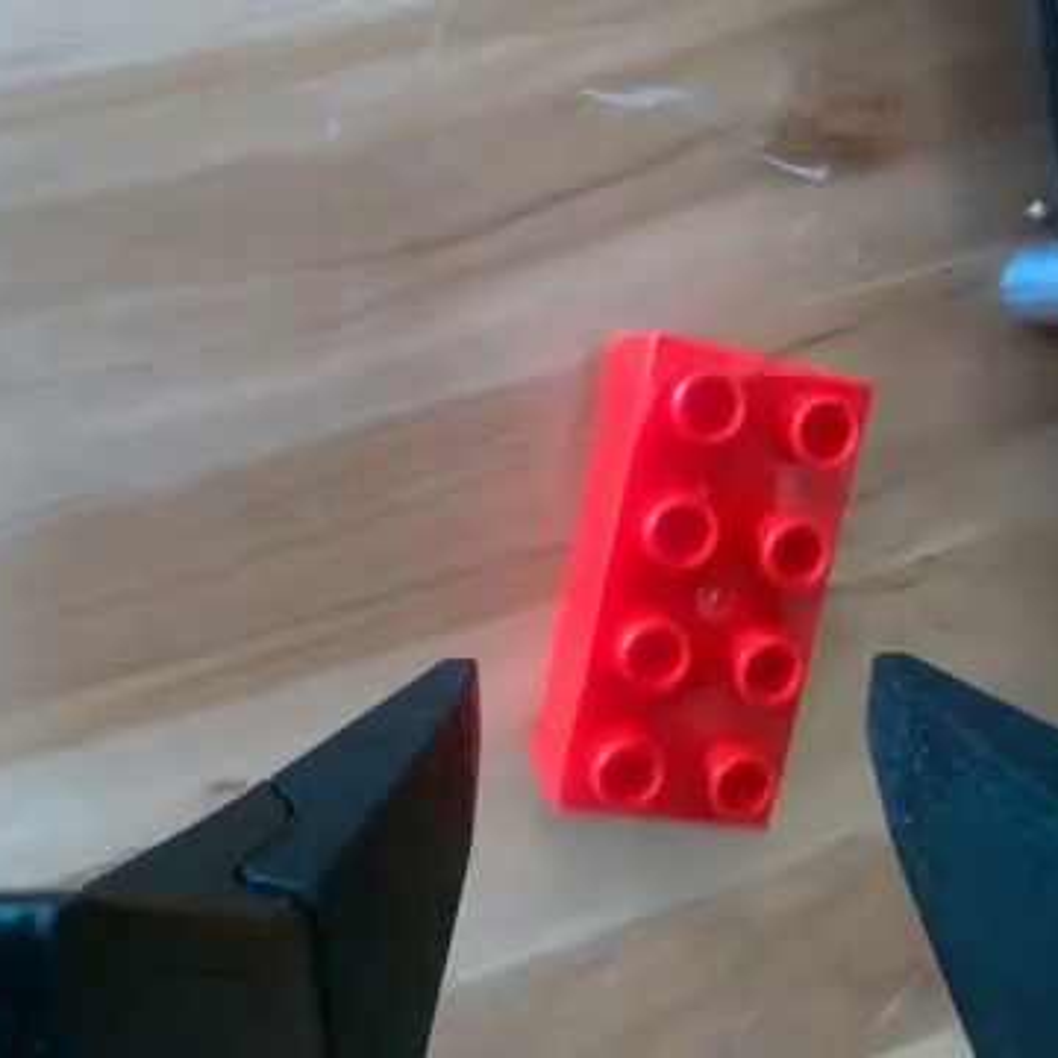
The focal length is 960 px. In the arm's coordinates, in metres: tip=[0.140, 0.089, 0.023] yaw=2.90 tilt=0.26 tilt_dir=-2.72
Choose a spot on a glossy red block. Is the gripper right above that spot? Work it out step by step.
Glossy red block: at (730, 439)
Going straight down, the gripper lands at: (641, 638)
Offset right in the image ≈ 0.012 m
Offset up in the image ≈ 0.027 m
Image right, in the arm's axes = (cos(yaw), sin(yaw)) = (cos(2.90), sin(2.90)) = (-0.971, 0.239)
Image up, in the arm's axes = (-sin(yaw), cos(yaw)) = (-0.239, -0.971)
Move = offset right × image right + offset up × image up = 0.012 × (-0.971, 0.239) + 0.027 × (-0.239, -0.971) = (-0.018, -0.023) m
Target = tip + move = (0.140, 0.089) + (-0.018, -0.023) = (0.122, 0.066) m
Distance to move = √((-0.018)² + (-0.023)²) = 0.029 m
Lined up (within 0.02 m)? 0.029 ≥ 0.02, so no
